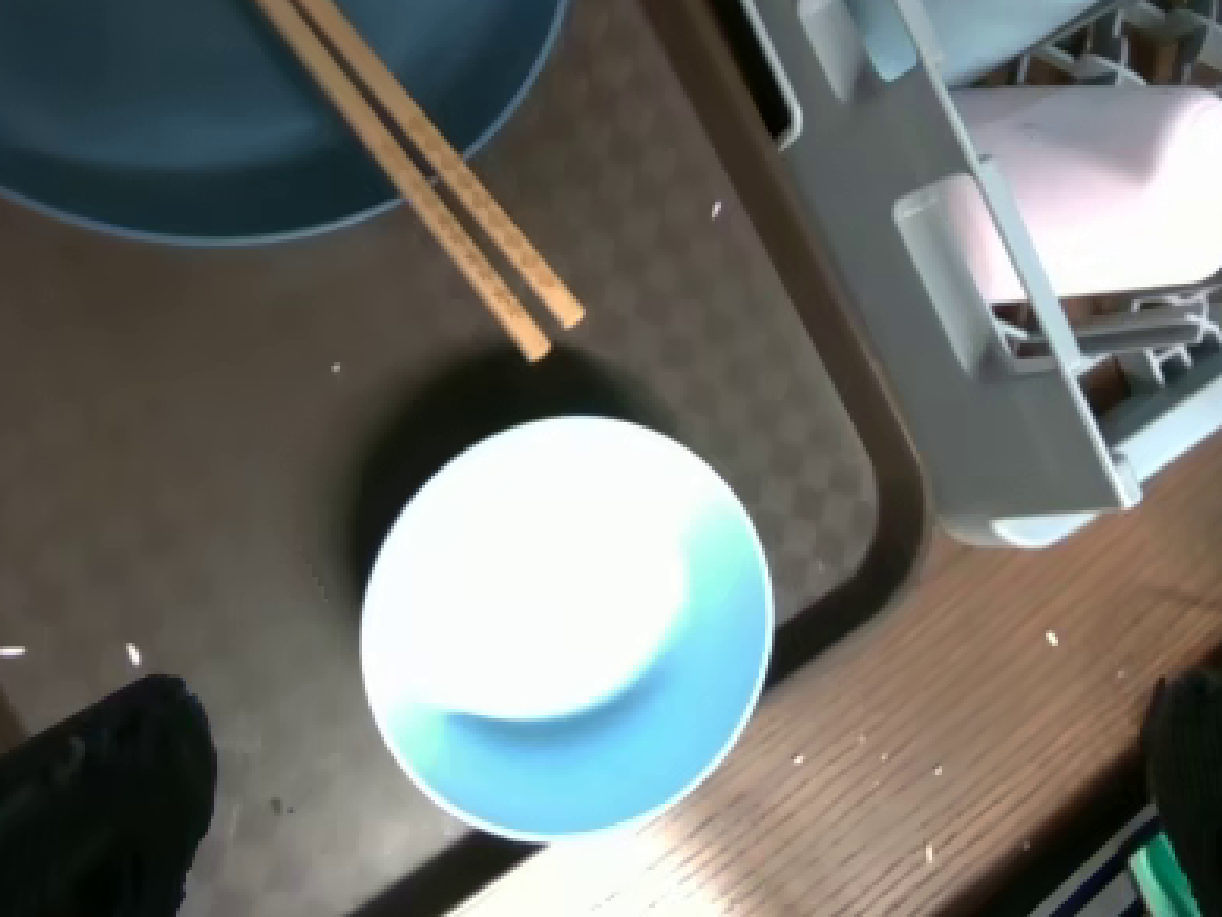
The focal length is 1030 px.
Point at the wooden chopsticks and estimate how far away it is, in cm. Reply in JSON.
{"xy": [354, 96], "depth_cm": 28.0}
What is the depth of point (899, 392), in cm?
38.4
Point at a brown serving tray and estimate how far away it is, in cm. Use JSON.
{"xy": [697, 332], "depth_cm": 36.1}
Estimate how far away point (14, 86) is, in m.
0.294
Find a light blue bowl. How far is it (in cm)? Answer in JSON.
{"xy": [565, 622], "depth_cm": 33.8}
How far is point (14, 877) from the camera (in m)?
0.071
